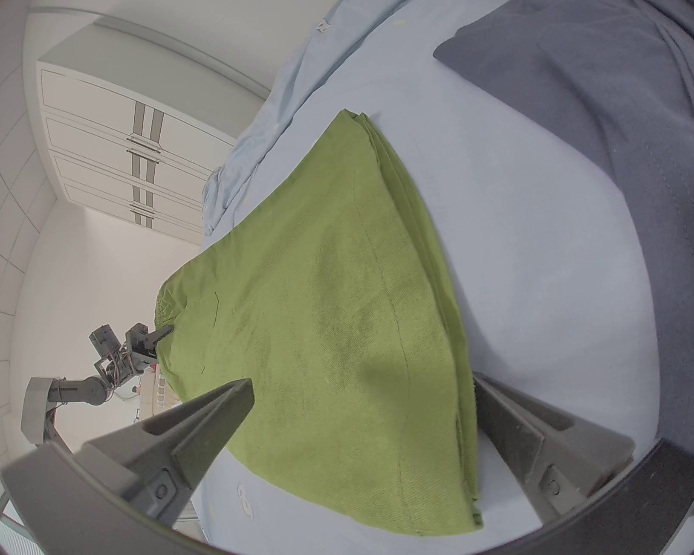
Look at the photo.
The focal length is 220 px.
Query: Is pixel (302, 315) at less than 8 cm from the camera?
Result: No.
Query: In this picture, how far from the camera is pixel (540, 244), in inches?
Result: 2.5
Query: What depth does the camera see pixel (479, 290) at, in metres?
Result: 0.077
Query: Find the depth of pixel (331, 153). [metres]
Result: 0.168
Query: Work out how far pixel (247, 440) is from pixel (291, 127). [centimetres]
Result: 47.7
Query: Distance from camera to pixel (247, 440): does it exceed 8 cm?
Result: Yes.
